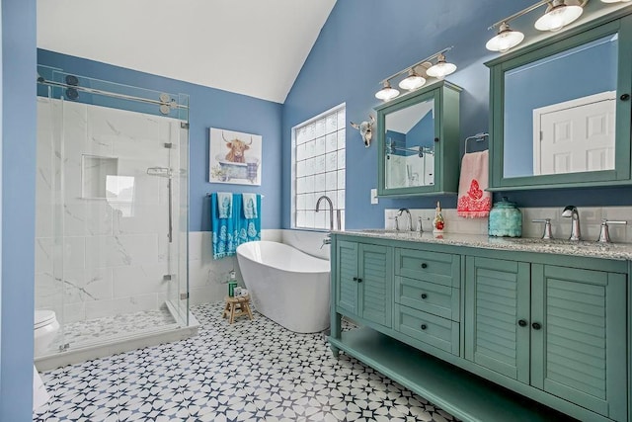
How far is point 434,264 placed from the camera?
160 centimetres

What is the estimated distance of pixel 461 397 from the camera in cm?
154

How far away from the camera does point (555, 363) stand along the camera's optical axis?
3.84 ft

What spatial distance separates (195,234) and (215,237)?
252mm

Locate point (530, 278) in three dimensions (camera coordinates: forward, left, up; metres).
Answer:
(1.24, -0.87, -0.27)

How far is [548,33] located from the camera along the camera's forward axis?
167cm

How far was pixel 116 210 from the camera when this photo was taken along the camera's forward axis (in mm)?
3115

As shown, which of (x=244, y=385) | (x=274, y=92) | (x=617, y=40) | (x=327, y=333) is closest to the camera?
(x=617, y=40)

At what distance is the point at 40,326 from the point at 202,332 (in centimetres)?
112

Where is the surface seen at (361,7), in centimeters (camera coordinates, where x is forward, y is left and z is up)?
(293, -44, 195)

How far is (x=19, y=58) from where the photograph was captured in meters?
1.09

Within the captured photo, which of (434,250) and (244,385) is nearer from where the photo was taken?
(434,250)

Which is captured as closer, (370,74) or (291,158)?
(370,74)

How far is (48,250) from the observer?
2713 mm

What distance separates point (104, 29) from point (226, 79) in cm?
122

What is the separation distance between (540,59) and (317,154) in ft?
8.17

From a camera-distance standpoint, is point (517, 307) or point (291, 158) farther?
point (291, 158)

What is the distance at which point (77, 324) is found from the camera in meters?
2.78

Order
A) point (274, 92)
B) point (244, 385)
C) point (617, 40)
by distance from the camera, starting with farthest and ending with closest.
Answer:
point (274, 92) → point (244, 385) → point (617, 40)

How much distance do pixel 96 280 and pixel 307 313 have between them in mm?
2113

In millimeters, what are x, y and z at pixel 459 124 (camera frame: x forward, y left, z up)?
(2070, -971, 587)

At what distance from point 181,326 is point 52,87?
7.57ft

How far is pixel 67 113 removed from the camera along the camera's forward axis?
2793 mm
